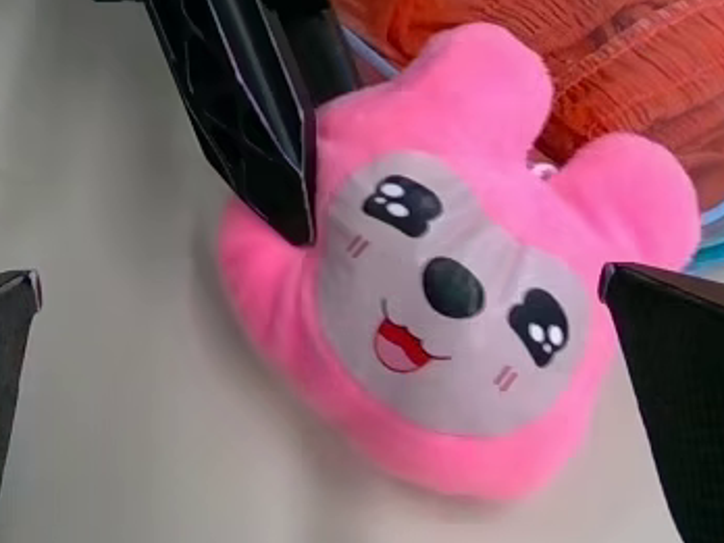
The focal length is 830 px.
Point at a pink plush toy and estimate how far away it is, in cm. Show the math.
Position in the image: (442, 327)
Opposite edges: (318, 155), (605, 369)
Size in the image = sqrt((605 - 318)^2 + (369 - 155)^2) = 358 px
Real size ≈ 7.6 cm
Depth = focal length * real size / size in the image = 830 * 7.6 / 358 = 17.6 cm
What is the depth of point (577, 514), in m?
0.19
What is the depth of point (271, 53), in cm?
17.3
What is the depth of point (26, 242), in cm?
23.8
